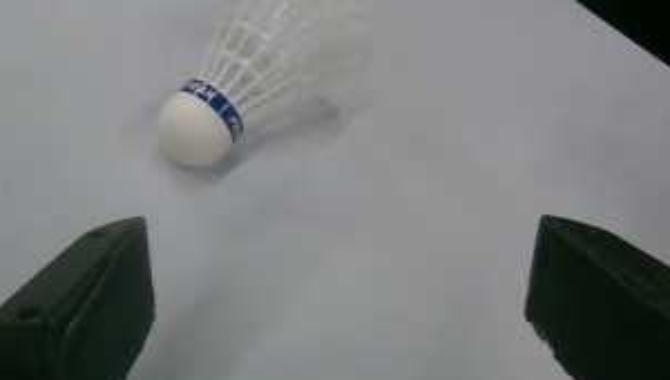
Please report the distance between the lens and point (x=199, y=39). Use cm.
Depth: 20.5 centimetres.

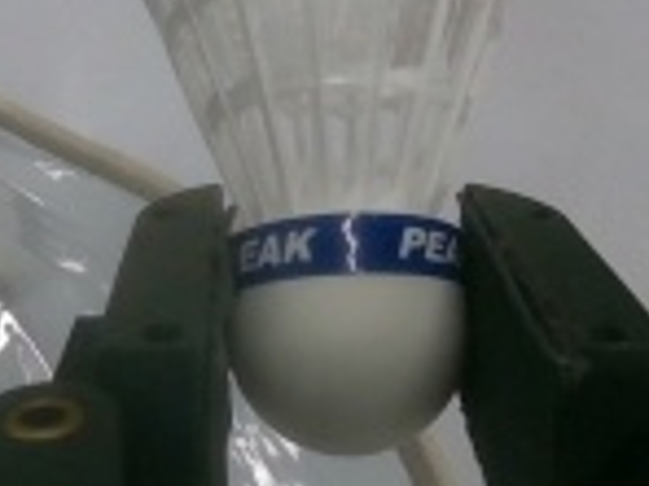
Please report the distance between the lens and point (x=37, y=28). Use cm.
Depth: 37.7 centimetres.

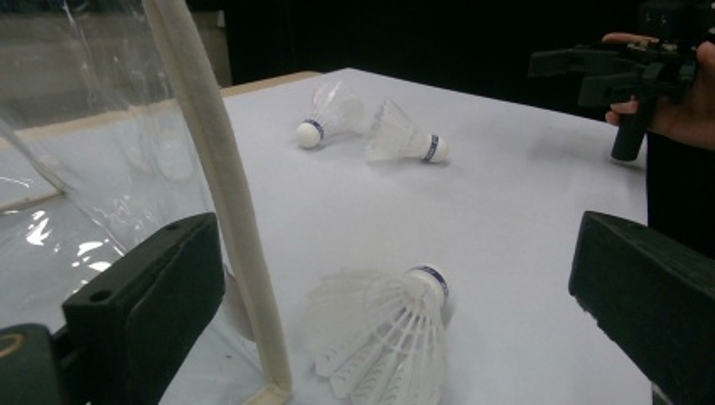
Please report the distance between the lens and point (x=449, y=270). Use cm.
Depth: 23.6 centimetres.

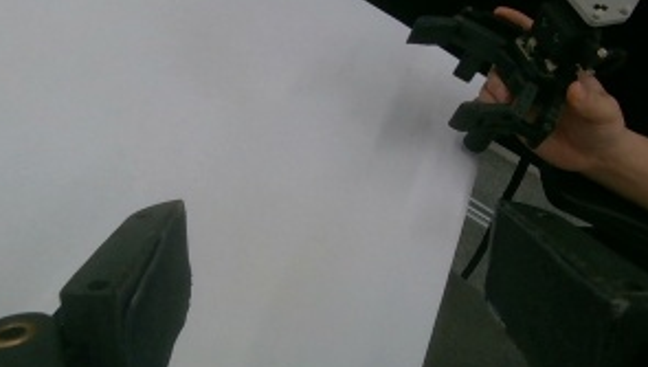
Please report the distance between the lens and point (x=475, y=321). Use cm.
Depth: 51.5 centimetres.

